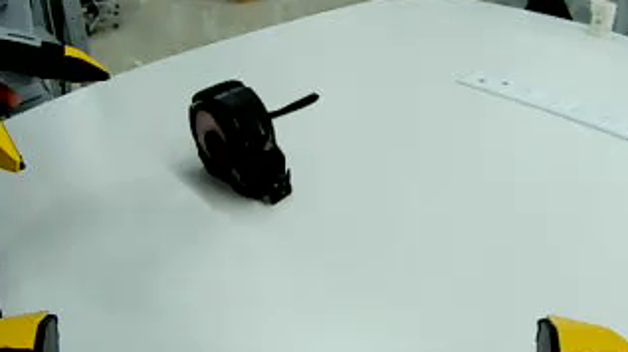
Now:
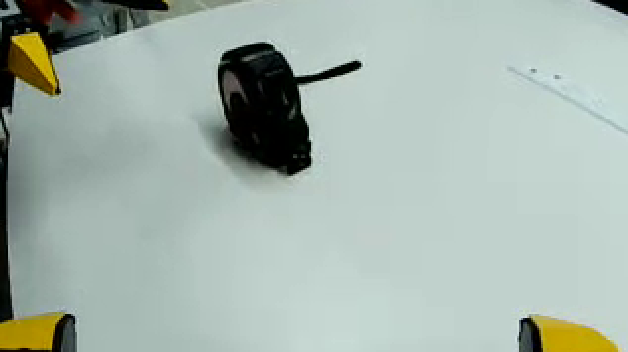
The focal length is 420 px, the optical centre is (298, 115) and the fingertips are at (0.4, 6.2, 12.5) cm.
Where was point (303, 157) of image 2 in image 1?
[283, 185]
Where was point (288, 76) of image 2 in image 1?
[261, 109]
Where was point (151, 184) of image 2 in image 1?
[137, 228]
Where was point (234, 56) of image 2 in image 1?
[206, 95]
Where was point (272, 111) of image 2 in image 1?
[249, 143]
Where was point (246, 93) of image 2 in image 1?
[223, 130]
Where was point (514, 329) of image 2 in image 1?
[529, 330]
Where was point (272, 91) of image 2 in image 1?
[248, 124]
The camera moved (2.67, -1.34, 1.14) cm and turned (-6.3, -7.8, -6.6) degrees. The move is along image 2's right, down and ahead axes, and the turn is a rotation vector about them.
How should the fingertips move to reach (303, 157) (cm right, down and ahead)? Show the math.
Same point in image 1: (283, 185)
Lens distortion: small
Corrected for the turn = (283, 185) rotated by (6.3, 7.8, 6.6) degrees = (335, 140)
Shift in x = 335 − 303 = 32 px
Pixels from centre = 335 − 298 = 37 px
Depth = (focal length × move right − pixels from centre × move ahead) / shift = (420 × 2.67 − 37 × 1.14) / 32 = (1121.4 − 42.18) / 32 = 1079.22 / 32 = 33.7 cm
Right of the camera = (x − centre x) × depth / focal length = (303 − 298) × 33.7 / 420 = 0.4 cm
Down from the camera = (y − centre y) × depth / focal length = (157 − 115) × 33.7 / 420 = 3.4 cm
Offset = (right, down, depth) − fingertips = (0.4, 3.4, 33.7) − (0.4, 6.2, 12.5) = (0.0, -2.8, 21.2) cm
Would the fingertips close on that exact spot? no
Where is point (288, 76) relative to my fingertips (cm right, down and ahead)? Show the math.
Same point in image 1: (261, 109)
Lens distortion: small
Corrected for the turn = (261, 109) rotated by (6.3, 7.8, 6.6) degrees = (322, 62)
Shift in x = 322 − 288 = 34 px
Pixels from centre = 322 − 298 = 24 px
Depth = (focal length × move right − pixels from centre × move ahead) / shift = (420 × 2.67 − 24 × 1.14) / 34 = (1121.4 − 27.36) / 34 = 1094.04 / 34 = 32.2 cm
Right of the camera = (x − centre x) × depth / focal length = (288 − 298) × 32.2 / 420 = -0.8 cm
Down from the camera = (y − centre y) × depth / focal length = (76 − 115) × 32.2 / 420 = -3.0 cm
Offset = (right, down, depth) − fingertips = (-0.8, -3.0, 32.2) − (0.4, 6.2, 12.5) = (-1.2, -9.2, 19.7) cm
Would the fingertips close on that exact spot? no
